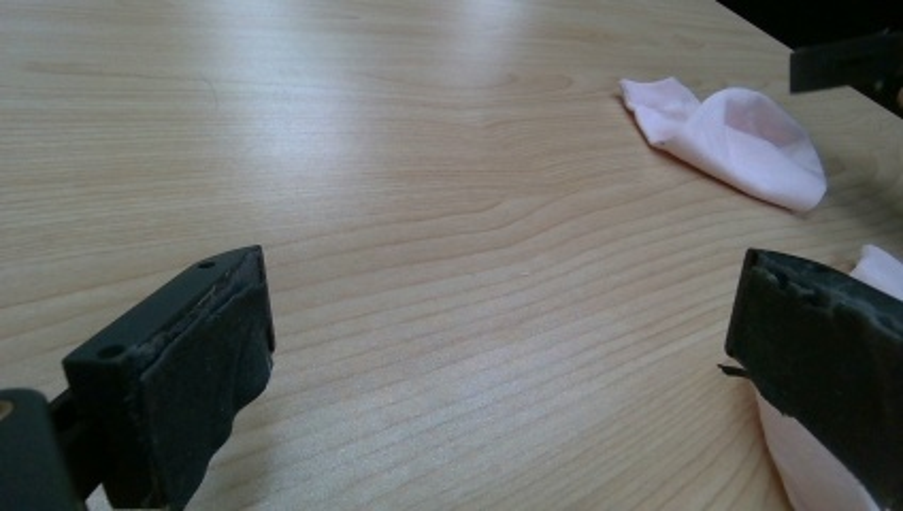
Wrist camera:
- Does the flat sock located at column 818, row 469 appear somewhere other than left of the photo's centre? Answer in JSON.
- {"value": "yes"}
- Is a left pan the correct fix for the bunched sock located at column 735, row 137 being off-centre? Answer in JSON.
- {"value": "no"}
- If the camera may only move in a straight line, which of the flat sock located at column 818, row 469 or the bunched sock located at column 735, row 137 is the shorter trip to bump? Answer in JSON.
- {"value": "the flat sock"}
